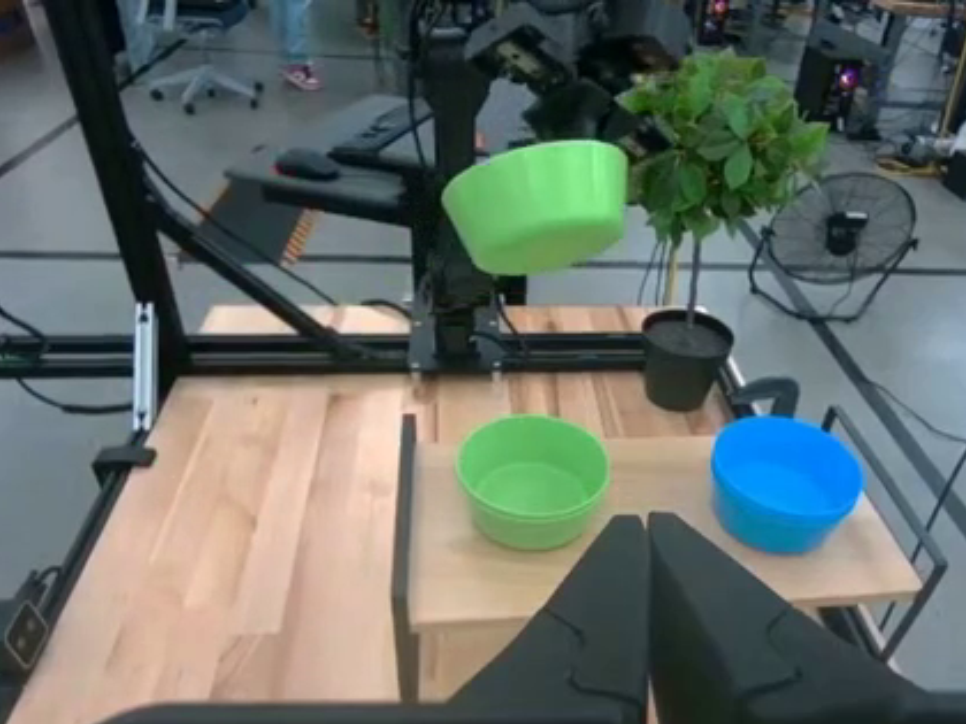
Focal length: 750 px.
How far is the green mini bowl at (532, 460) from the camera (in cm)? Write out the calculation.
True size ≈ 11.4 cm
Edges: (461, 483), (606, 483)
Size in the image = 606 - 461 = 145 px
Distance from the camera = focal length * true size / size in the image = 750 * 11.4 / 145 = 59.0 cm
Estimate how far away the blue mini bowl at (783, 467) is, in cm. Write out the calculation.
True size ≈ 11.4 cm
Edges: (716, 484), (863, 484)
Size in the image = 863 - 716 = 147 px
Distance from the camera = focal length * true size / size in the image = 750 * 11.4 / 147 = 58.2 cm
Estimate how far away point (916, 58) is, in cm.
533.3
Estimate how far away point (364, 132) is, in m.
1.47
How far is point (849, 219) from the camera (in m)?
2.76
